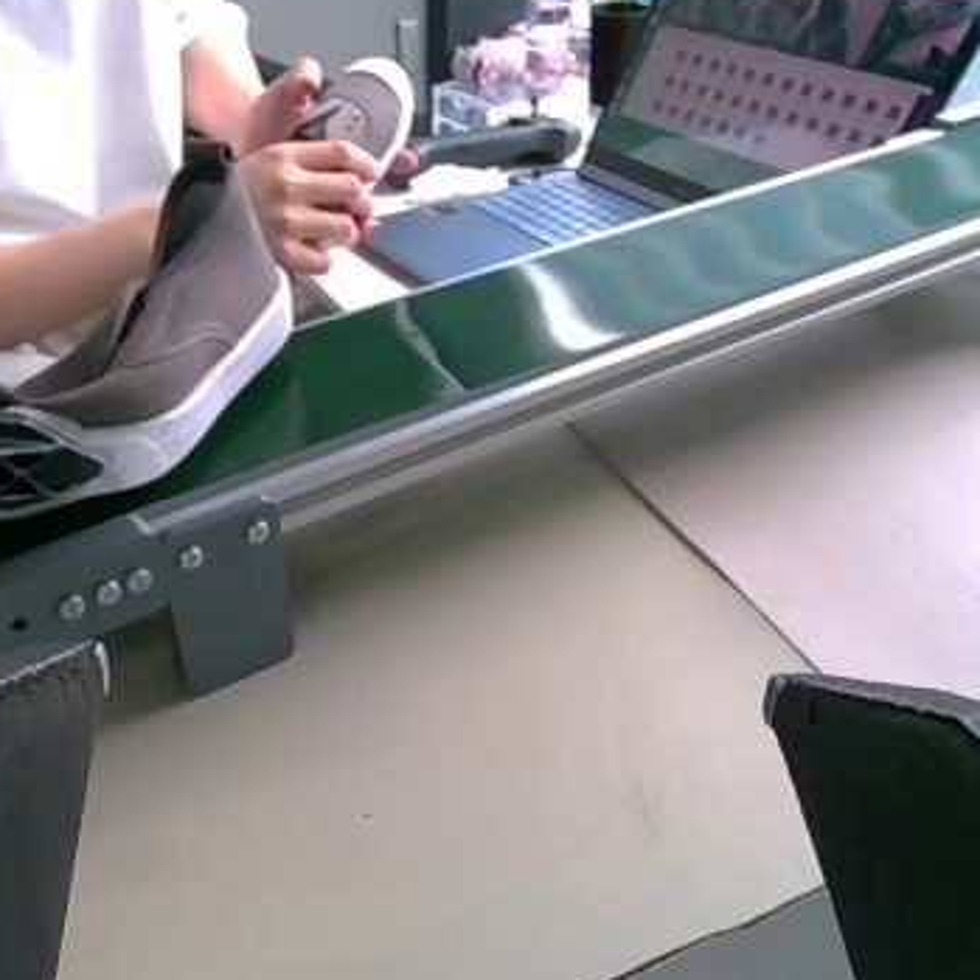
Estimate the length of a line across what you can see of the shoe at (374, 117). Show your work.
Physical span ≈ 6.0 cm
Endpoints: (327, 89), (406, 137)
Apparent span = sqrt((406 - 327)^2 + (137 - 89)^2) = 92 px
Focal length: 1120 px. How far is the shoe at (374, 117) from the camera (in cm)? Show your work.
Distance from the camera = focal length * physical span / apparent span = 1120 * 6.0 / 92 = 73.0 cm
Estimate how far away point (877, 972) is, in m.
0.088
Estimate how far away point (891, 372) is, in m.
0.513
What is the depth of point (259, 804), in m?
0.335
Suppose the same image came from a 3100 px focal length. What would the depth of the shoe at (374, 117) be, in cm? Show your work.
Distance from the camera = focal length * physical span / apparent span = 3100 * 6.0 / 92 = 202.2 cm
